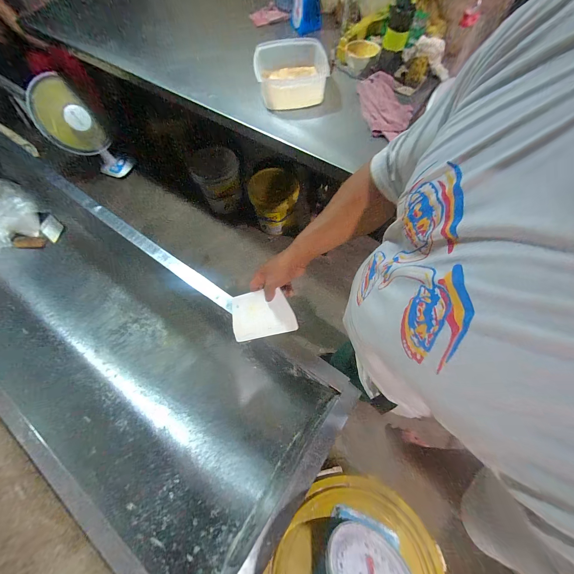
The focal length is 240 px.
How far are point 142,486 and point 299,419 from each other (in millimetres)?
432

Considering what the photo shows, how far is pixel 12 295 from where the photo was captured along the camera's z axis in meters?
0.902

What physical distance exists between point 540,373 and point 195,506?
809mm

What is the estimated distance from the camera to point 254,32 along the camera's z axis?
3.745 ft

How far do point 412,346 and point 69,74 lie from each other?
2.275 meters

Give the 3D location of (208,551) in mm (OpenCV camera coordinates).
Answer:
(-180, 604, 555)

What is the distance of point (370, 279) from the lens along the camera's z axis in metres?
0.367

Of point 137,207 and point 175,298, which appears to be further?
point 137,207

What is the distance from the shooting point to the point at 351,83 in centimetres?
91.5

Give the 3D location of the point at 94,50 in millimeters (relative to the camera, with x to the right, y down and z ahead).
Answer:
(-882, -1081, 1112)

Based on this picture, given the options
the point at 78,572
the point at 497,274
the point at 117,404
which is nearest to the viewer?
the point at 497,274

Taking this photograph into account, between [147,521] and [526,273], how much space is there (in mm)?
785

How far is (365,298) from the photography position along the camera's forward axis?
365mm

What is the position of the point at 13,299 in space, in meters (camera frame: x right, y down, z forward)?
(-1.007, 0.046, 0.894)

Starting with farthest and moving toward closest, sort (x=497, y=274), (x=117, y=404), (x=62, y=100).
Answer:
(x=62, y=100) → (x=117, y=404) → (x=497, y=274)

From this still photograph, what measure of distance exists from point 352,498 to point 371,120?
45.79 inches

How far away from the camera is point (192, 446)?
28.97 inches

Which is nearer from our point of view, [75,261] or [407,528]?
[407,528]

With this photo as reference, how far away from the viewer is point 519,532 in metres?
0.199

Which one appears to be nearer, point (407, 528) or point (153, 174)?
point (407, 528)

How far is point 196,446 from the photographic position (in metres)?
0.740

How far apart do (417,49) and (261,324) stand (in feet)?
3.590

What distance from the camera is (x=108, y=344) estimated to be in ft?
2.857
